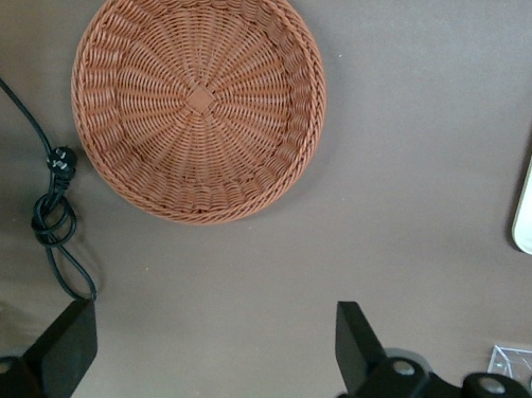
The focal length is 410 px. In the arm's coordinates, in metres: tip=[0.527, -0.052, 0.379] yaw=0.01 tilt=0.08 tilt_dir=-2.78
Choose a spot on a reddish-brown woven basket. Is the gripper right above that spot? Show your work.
Reddish-brown woven basket: pixel (199, 91)
Where the gripper would land: (261, 161)
Error right in the image ≈ -0.074 m
Error up in the image ≈ 0.087 m
Image right, in the arm's axes = (cos(yaw), sin(yaw)) = (cos(0.01), sin(0.01)) = (1.000, 0.010)
Image up, in the arm's axes = (-sin(yaw), cos(yaw)) = (-0.010, 1.000)
Move = error right · image right + error up · image up = -0.074 · (1.000, 0.010) + 0.087 · (-0.010, 1.000) = (-0.075, 0.086) m
New position = tip + move = (0.527, -0.052) + (-0.075, 0.086) = (0.452, 0.034) m
Length of the move = √((-0.075)² + 0.086²) = 0.114 m
Lined up (within 0.02 m)? 0.114 ≥ 0.02, so no
